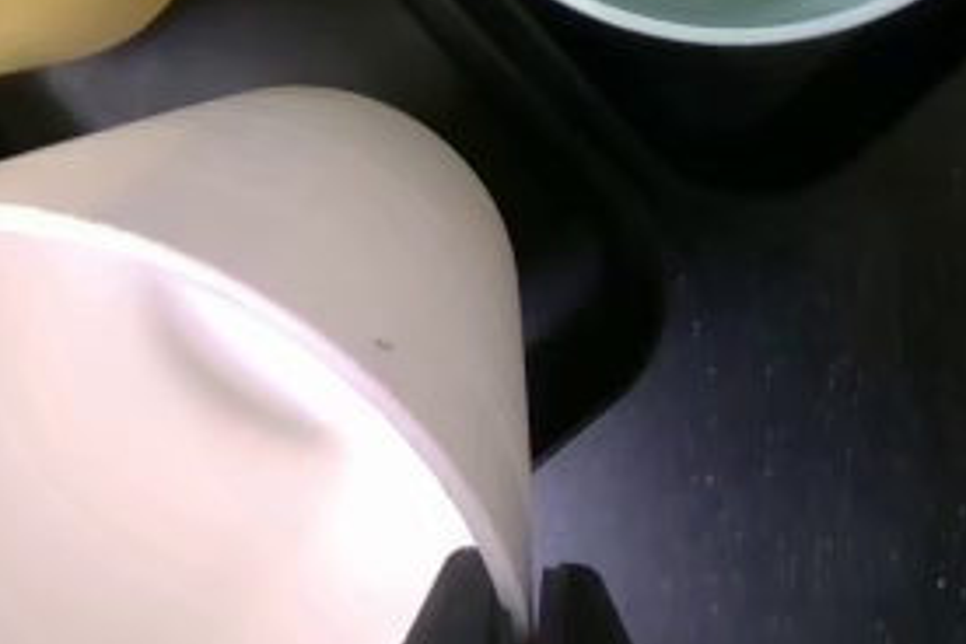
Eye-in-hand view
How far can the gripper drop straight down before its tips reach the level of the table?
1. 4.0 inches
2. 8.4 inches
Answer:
1.
